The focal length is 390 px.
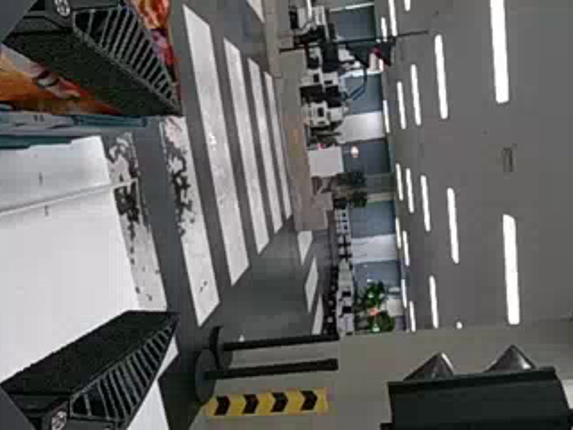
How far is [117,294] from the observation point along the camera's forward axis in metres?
0.618

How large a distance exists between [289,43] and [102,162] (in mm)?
6420

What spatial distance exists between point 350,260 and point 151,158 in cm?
1262.5

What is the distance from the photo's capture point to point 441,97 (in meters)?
5.945

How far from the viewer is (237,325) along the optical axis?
10.956 ft

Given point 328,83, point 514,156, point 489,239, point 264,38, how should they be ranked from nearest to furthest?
point 514,156
point 489,239
point 264,38
point 328,83

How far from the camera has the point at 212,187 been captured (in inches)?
123.77

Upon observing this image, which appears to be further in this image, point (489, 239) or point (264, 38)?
point (264, 38)

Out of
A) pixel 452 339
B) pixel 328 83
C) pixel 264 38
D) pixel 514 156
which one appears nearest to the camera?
pixel 452 339

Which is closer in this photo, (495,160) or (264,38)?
(495,160)

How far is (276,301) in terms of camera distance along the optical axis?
4803mm

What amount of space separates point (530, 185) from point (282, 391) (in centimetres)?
275.1

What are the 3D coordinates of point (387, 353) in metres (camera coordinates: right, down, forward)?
(0.751, 1.029, 2.823)

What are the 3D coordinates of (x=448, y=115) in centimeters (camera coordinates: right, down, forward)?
(250.0, -153.6, 578.7)

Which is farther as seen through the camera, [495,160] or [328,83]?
[328,83]

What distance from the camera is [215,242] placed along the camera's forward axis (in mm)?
3069

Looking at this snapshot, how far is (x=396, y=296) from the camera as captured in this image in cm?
1346.4

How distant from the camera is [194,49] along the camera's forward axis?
308.1 cm

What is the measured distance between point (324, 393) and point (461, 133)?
4.256 m

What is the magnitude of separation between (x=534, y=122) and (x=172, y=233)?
300.9 cm

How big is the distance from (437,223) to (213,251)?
5627 mm

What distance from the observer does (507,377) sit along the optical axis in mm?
1569

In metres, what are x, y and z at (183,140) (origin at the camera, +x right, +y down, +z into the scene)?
(-0.693, -0.507, 2.700)
